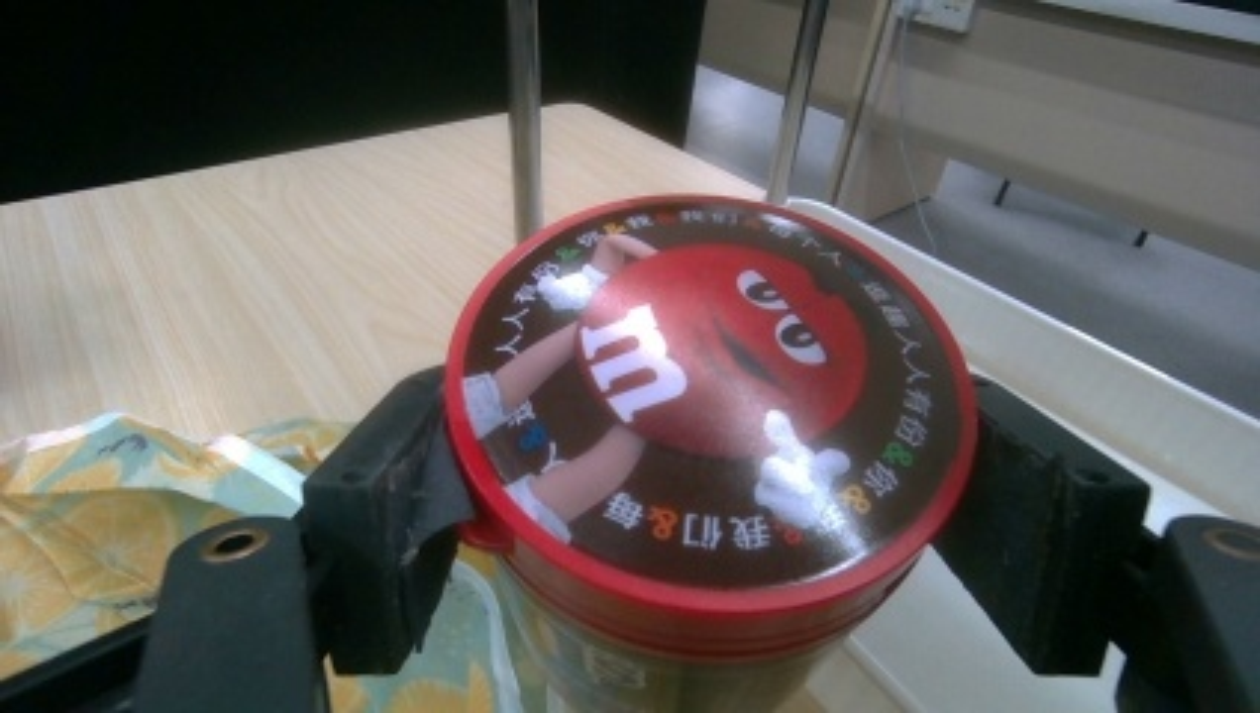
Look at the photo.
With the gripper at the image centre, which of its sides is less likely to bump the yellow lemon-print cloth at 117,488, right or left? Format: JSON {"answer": "right"}
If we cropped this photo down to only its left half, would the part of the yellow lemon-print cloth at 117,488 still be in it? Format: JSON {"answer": "yes"}
